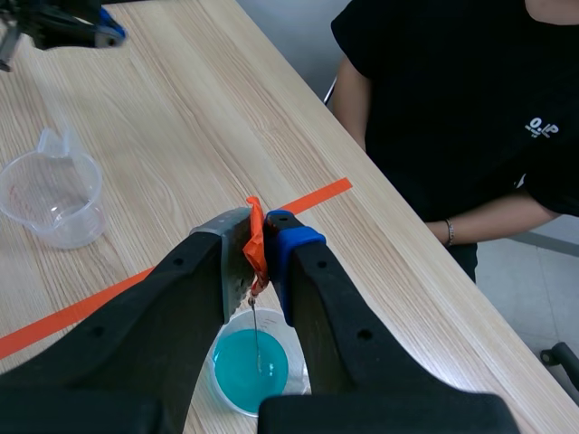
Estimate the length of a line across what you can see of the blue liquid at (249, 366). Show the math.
Actual size ~ 7.3 cm
Endpoints: (221, 389), (279, 344)
Size in the image = sqrt((279 - 221)**2 + (389 - 344)**2) = 73 px
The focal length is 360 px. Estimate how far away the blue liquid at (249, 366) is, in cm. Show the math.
Distance from the camera = focal length * actual size / size in the image = 360 * 7.3 / 73 = 36.0 cm
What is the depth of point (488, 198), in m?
0.67
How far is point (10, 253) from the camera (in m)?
0.39
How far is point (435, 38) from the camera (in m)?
0.53
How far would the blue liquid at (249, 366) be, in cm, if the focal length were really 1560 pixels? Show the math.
Distance from the camera = focal length * actual size / size in the image = 1560 * 7.3 / 73 = 156.0 cm
